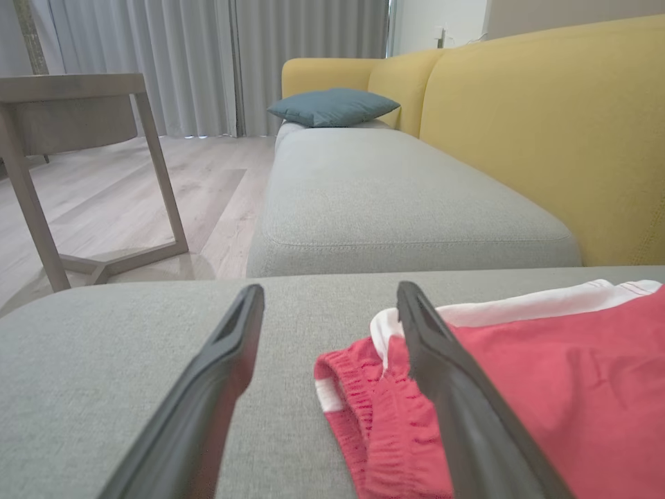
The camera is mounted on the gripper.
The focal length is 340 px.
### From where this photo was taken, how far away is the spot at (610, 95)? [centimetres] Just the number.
55.8

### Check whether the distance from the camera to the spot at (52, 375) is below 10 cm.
no

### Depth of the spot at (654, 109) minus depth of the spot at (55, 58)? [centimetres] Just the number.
-244.9

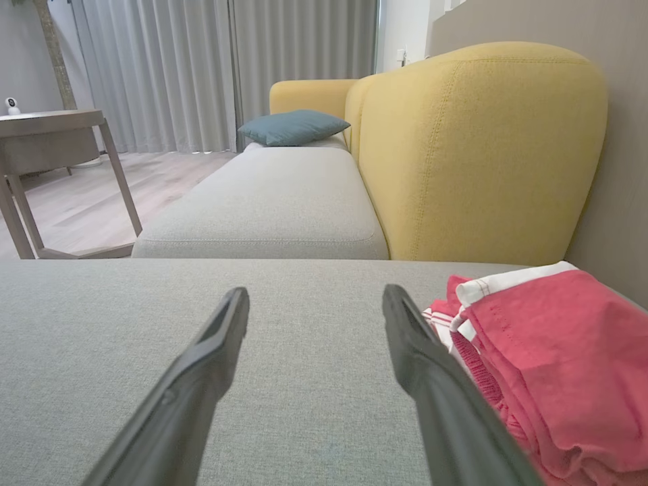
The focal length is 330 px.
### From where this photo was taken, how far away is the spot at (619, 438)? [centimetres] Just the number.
19.5

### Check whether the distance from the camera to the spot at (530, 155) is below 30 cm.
no

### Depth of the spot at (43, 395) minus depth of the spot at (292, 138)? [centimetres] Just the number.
-144.4

